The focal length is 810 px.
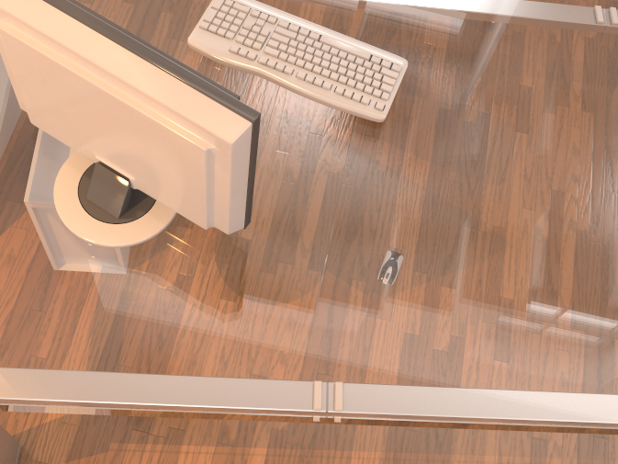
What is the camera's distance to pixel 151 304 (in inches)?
60.3

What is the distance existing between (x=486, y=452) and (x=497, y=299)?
31.0 inches

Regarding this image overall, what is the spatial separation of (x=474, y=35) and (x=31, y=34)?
3.36ft

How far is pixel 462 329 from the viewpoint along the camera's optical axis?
1573mm

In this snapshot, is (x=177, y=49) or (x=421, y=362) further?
(x=177, y=49)

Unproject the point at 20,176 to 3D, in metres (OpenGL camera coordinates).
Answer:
(-0.56, 0.11, -1.62)

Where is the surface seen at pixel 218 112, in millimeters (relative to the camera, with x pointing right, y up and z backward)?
(-139, 183, -1249)

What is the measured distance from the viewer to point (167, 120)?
4.26 ft

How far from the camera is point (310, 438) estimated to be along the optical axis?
2.20 metres

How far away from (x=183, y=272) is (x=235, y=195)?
233 mm

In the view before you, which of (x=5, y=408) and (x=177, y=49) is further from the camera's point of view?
(x=177, y=49)

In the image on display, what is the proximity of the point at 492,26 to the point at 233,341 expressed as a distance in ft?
3.24

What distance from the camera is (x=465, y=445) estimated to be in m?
2.23

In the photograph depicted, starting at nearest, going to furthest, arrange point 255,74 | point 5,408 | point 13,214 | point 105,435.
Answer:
1. point 5,408
2. point 13,214
3. point 255,74
4. point 105,435

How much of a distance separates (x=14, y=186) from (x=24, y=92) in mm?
204

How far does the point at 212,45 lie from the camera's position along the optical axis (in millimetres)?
1774

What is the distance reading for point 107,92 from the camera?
4.30 ft

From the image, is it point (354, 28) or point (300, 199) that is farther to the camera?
point (354, 28)

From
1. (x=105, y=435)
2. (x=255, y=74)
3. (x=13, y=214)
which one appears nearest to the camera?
(x=13, y=214)

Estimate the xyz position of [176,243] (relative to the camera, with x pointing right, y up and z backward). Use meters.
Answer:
(-0.26, -0.02, -1.59)

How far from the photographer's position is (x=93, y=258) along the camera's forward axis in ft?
5.11

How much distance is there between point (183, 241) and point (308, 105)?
415mm

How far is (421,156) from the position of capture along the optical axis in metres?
1.74
